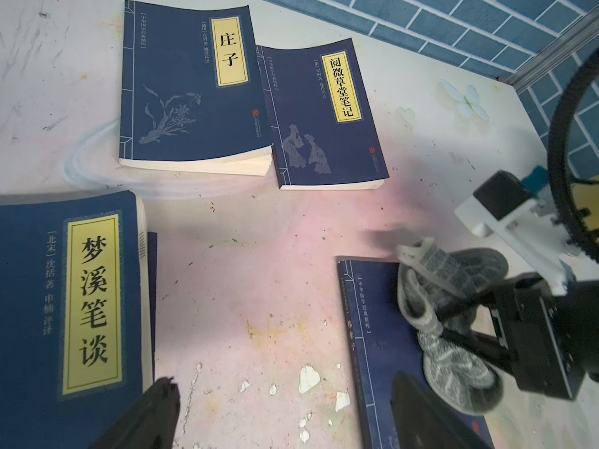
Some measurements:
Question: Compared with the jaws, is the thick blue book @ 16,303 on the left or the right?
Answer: Left.

